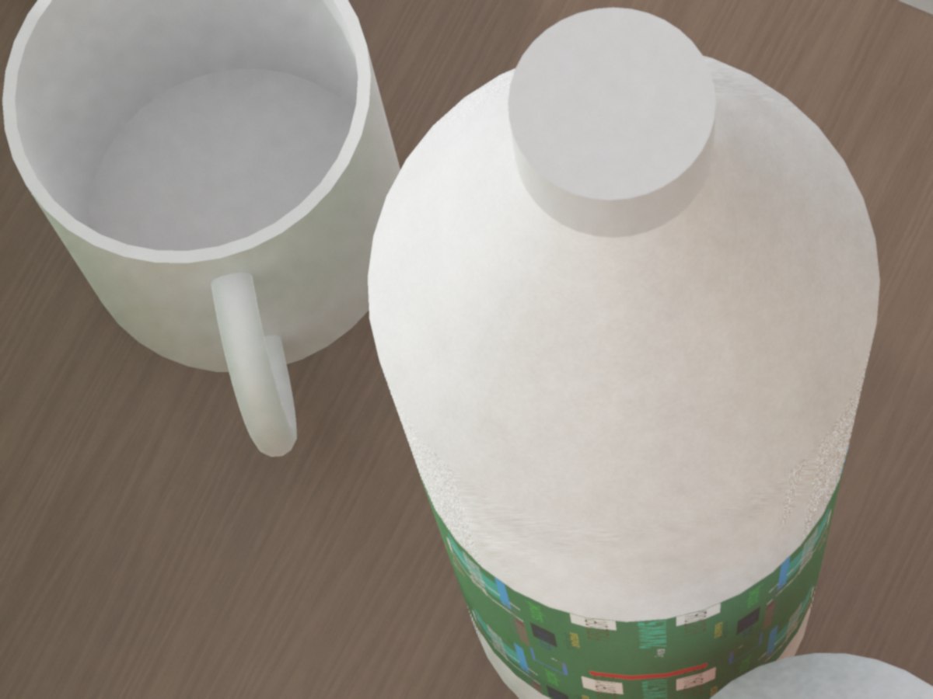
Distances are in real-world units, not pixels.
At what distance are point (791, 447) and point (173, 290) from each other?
235mm

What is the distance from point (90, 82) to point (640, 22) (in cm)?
32.6

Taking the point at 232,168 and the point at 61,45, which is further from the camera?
the point at 232,168

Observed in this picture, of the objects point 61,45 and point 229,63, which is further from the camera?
point 229,63

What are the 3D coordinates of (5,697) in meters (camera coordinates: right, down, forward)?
(-0.118, 0.089, 0.686)

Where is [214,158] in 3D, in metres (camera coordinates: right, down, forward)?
(-0.068, -0.052, 0.722)

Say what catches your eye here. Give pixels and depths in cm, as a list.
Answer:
- bottle (627, 357): 42.1 cm

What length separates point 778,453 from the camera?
0.45 m

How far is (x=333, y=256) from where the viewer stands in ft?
2.17

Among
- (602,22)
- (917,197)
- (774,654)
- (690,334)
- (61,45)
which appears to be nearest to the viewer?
(602,22)

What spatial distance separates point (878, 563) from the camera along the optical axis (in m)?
0.68

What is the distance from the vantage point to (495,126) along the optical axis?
430mm

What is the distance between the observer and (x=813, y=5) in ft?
2.38

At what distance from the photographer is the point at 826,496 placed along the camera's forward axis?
1.685ft

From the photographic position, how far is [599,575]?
0.49 meters

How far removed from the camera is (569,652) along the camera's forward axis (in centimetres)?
56.5

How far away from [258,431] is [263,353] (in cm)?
2.0

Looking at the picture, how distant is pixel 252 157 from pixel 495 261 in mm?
309
